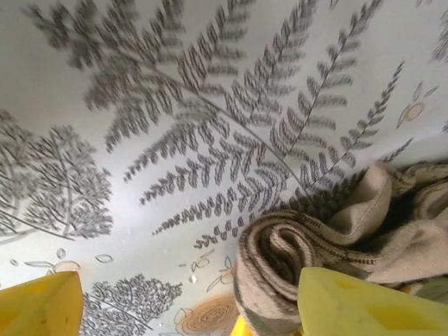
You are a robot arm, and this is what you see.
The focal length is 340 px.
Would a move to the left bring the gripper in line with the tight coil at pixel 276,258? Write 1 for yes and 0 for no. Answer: 0
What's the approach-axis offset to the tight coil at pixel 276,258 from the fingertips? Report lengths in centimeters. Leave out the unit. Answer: 3.2
